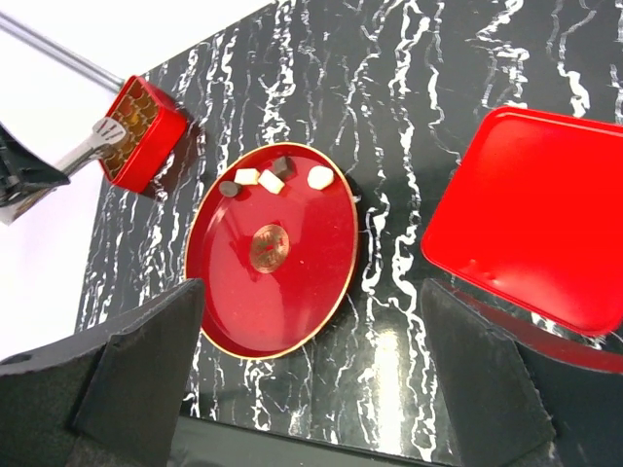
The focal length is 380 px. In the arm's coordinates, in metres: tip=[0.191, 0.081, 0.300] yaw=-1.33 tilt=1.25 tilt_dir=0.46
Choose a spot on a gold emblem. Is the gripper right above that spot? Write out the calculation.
Gold emblem: at (271, 242)
Spot straight below the gripper: (470, 331)
Error right in the picture ≈ -0.251 m
Error up in the picture ≈ 0.134 m
Picture right, in the arm's axes = (cos(yaw), sin(yaw)) = (cos(-1.33), sin(-1.33)) = (0.238, -0.971)
Picture up, in the arm's axes = (-sin(yaw), cos(yaw)) = (0.971, 0.238)
Move = error right × picture right + error up × picture up = -0.251 × (0.238, -0.971) + 0.134 × (0.971, 0.238) = (0.070, 0.276) m
Target = tip + move = (0.191, 0.081) + (0.070, 0.276) = (0.261, 0.357) m
Distance to move = √(0.070² + 0.276²) = 0.285 m
Lined up (within 0.02 m)? 0.285 ≥ 0.02, so no
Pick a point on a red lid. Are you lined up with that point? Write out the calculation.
Red lid: at (527, 226)
Spot straight below the gripper: (470, 331)
Error right in the picture ≈ 0.067 m
Error up in the picture ≈ 0.097 m
Picture right, in the arm's axes = (cos(yaw), sin(yaw)) = (cos(-1.33), sin(-1.33)) = (0.238, -0.971)
Picture up, in the arm's axes = (-sin(yaw), cos(yaw)) = (0.971, 0.238)
Move = error right × picture right + error up × picture up = 0.067 × (0.238, -0.971) + 0.097 × (0.971, 0.238) = (0.110, -0.042) m
Target = tip + move = (0.191, 0.081) + (0.110, -0.042) = (0.301, 0.039) m
Distance to move = √(0.110² + (-0.042)²) = 0.118 m
Lined up (within 0.02 m)? 0.118 ≥ 0.02, so no
